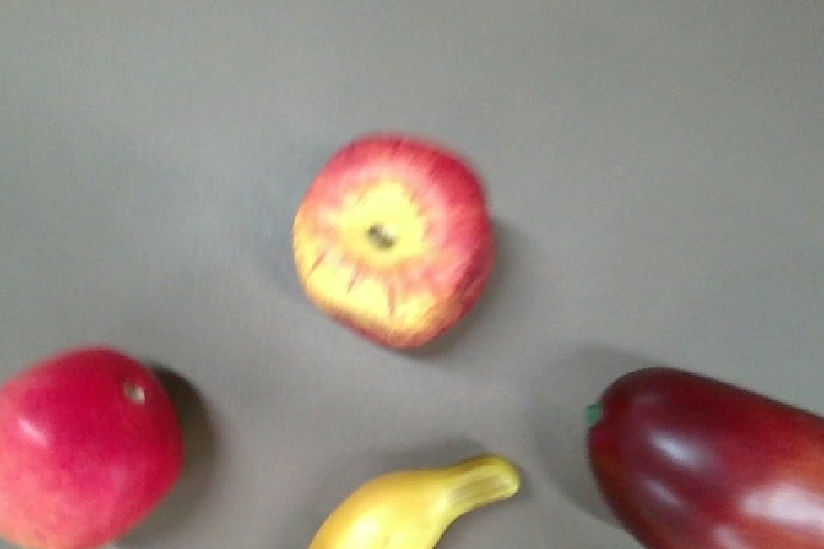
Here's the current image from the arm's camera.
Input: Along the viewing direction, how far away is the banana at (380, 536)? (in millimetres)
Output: Close to 233 mm.
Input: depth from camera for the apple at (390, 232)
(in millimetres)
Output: Approximately 209 mm.
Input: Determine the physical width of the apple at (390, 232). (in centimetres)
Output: Probably around 6.7 cm.
